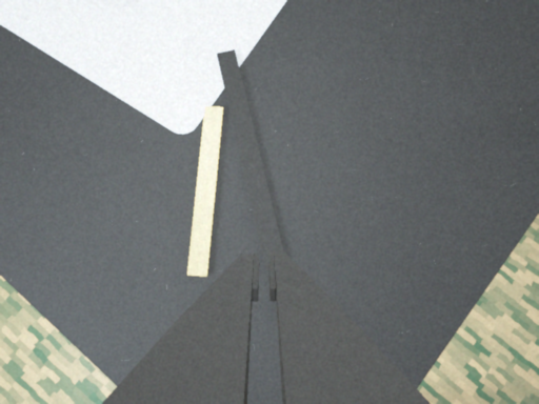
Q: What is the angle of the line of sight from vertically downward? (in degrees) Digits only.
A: 11
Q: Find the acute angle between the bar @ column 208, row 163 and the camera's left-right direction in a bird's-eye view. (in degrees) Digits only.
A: 86
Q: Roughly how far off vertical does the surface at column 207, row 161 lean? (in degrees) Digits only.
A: 90
